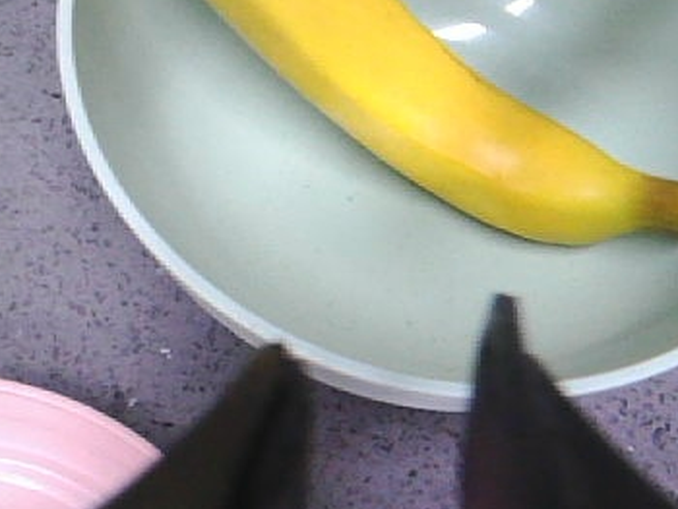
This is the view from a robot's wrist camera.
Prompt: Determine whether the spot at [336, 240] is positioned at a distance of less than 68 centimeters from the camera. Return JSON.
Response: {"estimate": true}

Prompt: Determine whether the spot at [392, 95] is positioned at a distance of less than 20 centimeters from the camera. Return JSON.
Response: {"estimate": false}

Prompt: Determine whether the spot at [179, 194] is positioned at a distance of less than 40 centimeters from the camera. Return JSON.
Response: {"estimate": true}

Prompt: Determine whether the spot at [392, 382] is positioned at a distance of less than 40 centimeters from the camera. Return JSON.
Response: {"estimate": true}

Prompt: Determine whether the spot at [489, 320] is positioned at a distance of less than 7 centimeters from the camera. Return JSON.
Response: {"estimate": false}

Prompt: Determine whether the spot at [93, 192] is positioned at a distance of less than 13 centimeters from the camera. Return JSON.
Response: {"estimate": false}

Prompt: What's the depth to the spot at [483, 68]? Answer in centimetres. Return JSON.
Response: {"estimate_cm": 31.2}

